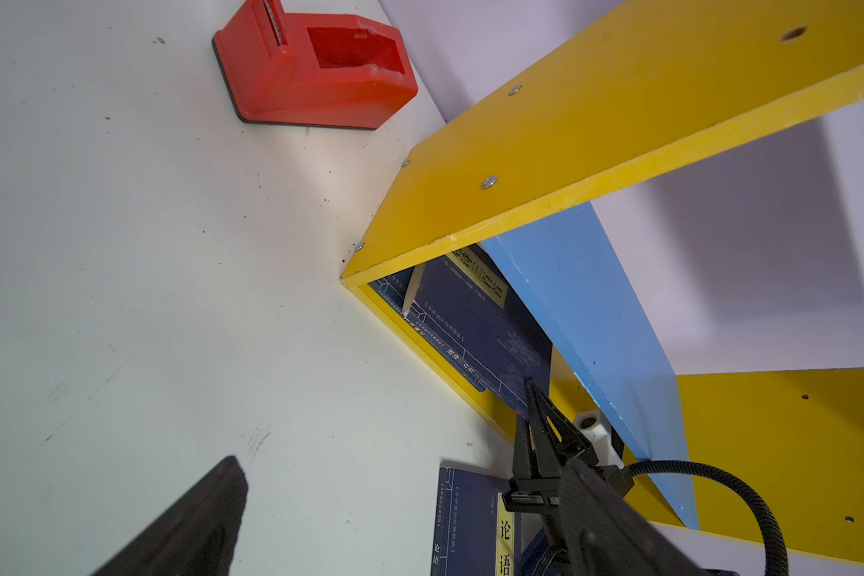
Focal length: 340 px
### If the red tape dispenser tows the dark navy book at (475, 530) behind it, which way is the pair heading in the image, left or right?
left

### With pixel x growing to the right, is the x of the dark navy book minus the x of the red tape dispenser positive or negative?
positive

